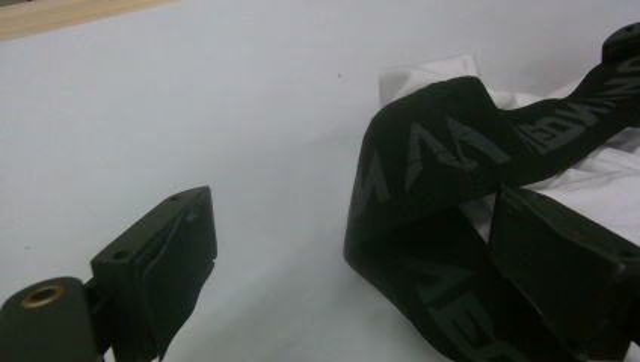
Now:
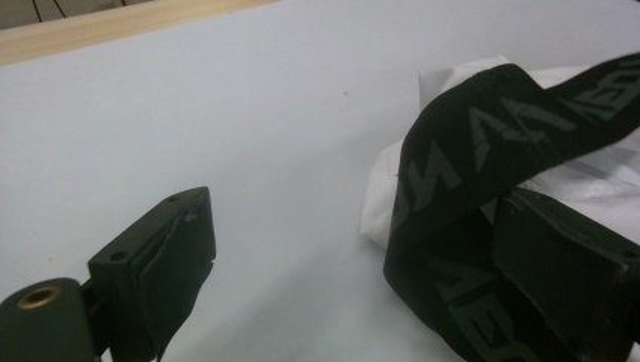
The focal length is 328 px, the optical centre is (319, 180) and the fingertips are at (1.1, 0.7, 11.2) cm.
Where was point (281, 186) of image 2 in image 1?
[272, 179]
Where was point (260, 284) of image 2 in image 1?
[249, 279]
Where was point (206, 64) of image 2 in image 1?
[199, 47]
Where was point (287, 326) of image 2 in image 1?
[274, 322]
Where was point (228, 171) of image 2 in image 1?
[220, 164]
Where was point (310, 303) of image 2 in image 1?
[297, 299]
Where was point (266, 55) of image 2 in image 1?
[258, 39]
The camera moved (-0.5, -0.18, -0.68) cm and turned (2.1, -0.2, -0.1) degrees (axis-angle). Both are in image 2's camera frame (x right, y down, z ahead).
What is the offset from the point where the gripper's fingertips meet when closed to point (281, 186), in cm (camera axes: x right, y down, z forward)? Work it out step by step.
Same point in image 1: (272, 179)
Lens distortion: small
With the camera's turn undone = (272, 179) rotated by (-2.1, 0.2, 0.1) degrees = (273, 191)
Shift in x = 273 - 281 = -8 px, too small to triangulate
Depth by eye ~ 17.1 cm
Right of the camera = (x - centre x) * depth / focal length = (281 - 319) * 17.1 / 328 = -2.0 cm
Down from the camera = (y - centre y) * depth / focal length = (186 - 180) * 17.1 / 328 = 0.3 cm
Offset = (right, down, depth) - fingertips = (-2.0, 0.3, 17.1) - (1.1, 0.7, 11.2) = (-3.1, -0.4, 5.9) cm
Would the fingertips close on that exact spot? no
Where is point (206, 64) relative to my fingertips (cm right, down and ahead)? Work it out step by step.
Same point in image 1: (199, 47)
Lens distortion: small
With the camera's turn undone = (199, 47) rotated by (-2.1, 0.2, 0.1) degrees = (202, 61)
Shift in x = 202 - 206 = -4 px, too small to triangulate
Depth by eye ~ 23.4 cm
Right of the camera = (x - centre x) * depth / focal length = (206 - 319) * 23.4 / 328 = -8.1 cm
Down from the camera = (y - centre y) * depth / focal length = (64 - 180) * 23.4 / 328 = -8.3 cm
Offset = (right, down, depth) - fingertips = (-8.1, -8.3, 23.4) - (1.1, 0.7, 11.2) = (-9.2, -9.0, 12.2) cm
Would the fingertips close on that exact spot? no
